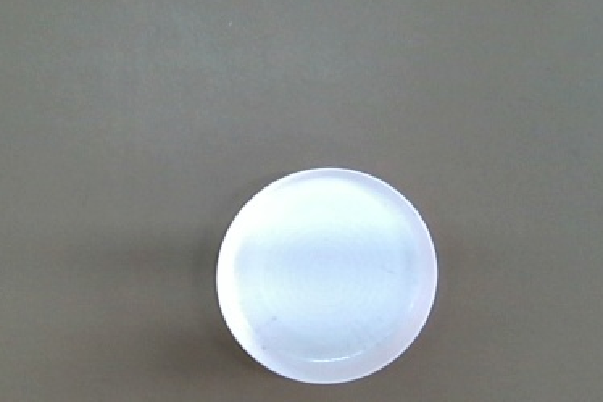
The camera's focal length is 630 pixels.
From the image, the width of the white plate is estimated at 185 mm.
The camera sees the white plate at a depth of 539 mm.
